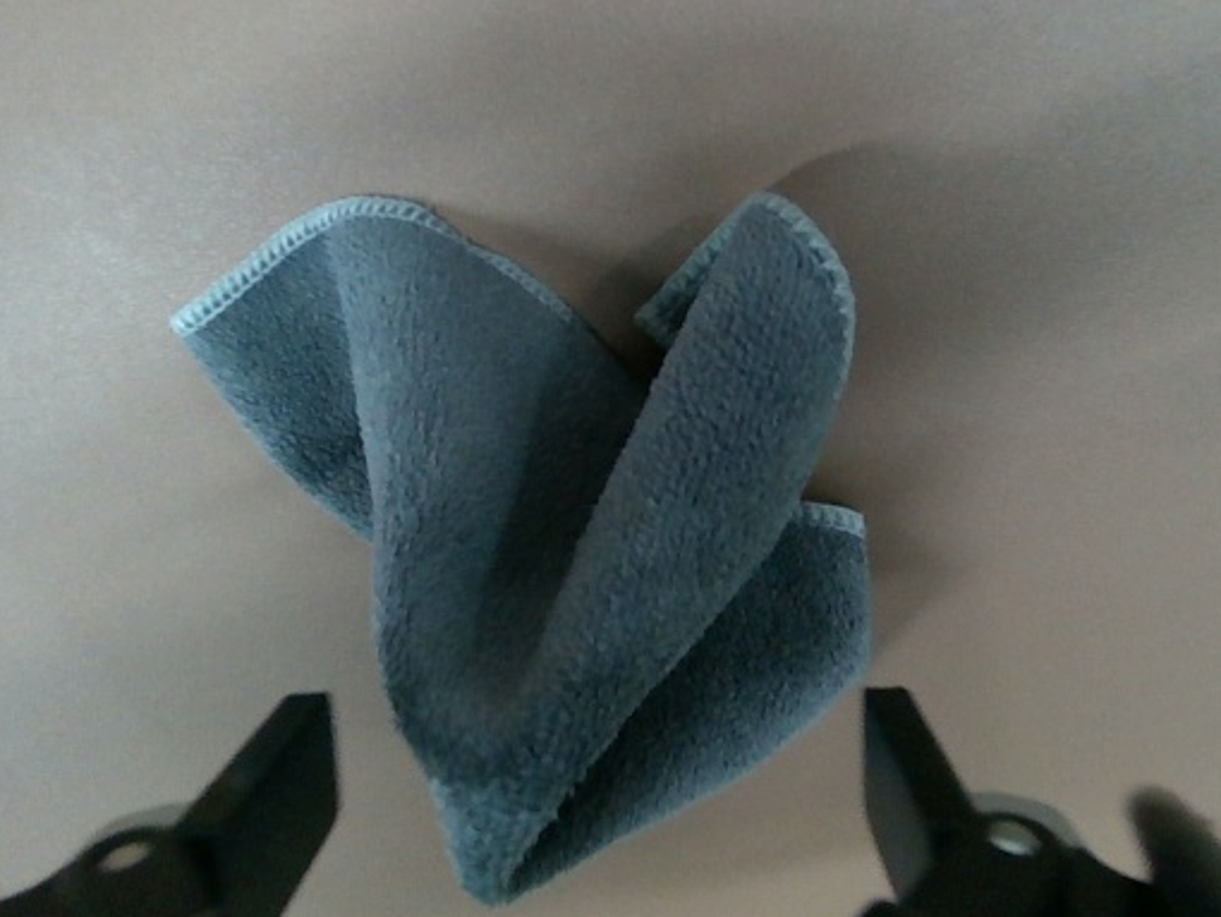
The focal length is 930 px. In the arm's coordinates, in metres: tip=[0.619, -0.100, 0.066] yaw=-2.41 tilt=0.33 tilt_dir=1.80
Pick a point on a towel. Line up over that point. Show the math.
Towel: pixel (585, 578)
Going straight down, the gripper lands at: (600, 702)
Error right in the image ≈ -0.003 m
Error up in the image ≈ 0.024 m
Image right, in the arm's axes = (cos(yaw), sin(yaw)) = (cos(-2.41), sin(-2.41)) = (-0.744, -0.668)
Image up, in the arm's axes = (-sin(yaw), cos(yaw)) = (0.668, -0.744)
Move = error right · image right + error up · image up = -0.003 · (-0.744, -0.668) + 0.024 · (0.668, -0.744) = (0.018, -0.016) m
New position = tip + move = (0.619, -0.100) + (0.018, -0.016) = (0.637, -0.116) m
Distance to move = √(0.018² + (-0.016)²) = 0.024 m
Lined up to begin with (within 0.02 m)? 0.024 ≥ 0.02, so no
